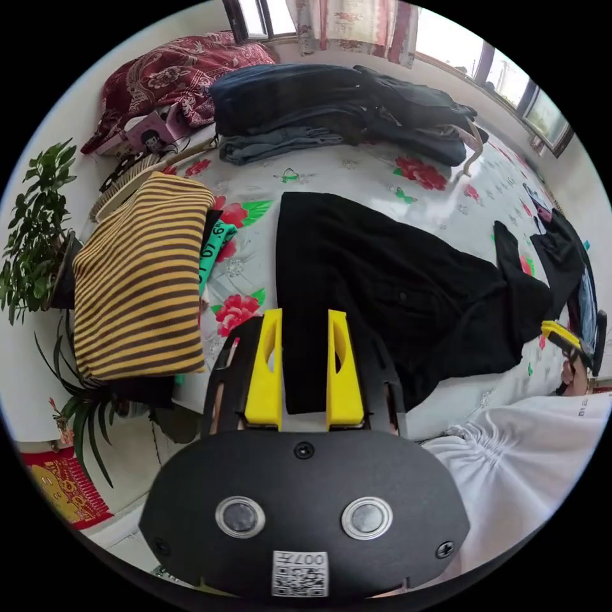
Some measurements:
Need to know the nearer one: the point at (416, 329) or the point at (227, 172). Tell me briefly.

The point at (416, 329) is closest.

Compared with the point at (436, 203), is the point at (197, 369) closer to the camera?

yes

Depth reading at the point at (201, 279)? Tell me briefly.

0.282 meters.

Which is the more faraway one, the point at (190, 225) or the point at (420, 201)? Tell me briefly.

I think the point at (420, 201).

